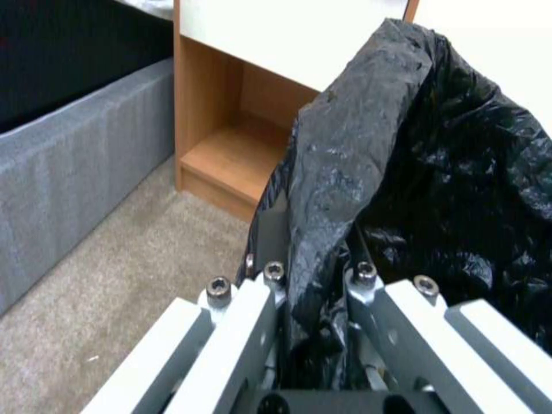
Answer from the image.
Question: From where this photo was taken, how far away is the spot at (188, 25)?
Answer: 49.5 cm

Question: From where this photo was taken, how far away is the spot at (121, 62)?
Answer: 54.6 cm

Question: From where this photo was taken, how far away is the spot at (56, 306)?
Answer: 44.2 cm

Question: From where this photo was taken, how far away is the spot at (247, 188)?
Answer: 61.9 cm

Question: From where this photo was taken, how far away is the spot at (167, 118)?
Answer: 67.5 cm

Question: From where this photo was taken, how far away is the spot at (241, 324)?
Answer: 7.7 cm

